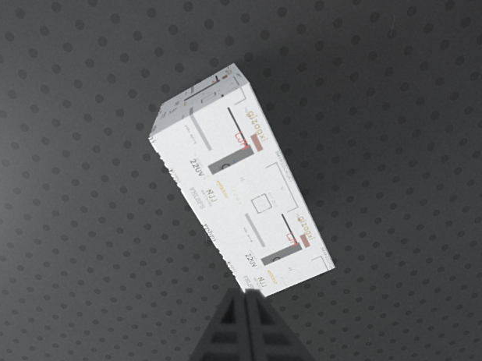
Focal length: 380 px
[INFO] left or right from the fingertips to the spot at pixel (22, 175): left
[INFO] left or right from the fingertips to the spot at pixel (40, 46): left
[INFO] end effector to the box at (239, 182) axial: 9.7 centimeters
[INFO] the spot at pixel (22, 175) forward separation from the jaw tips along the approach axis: 17.3 centimeters
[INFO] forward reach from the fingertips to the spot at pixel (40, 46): 17.5 centimeters
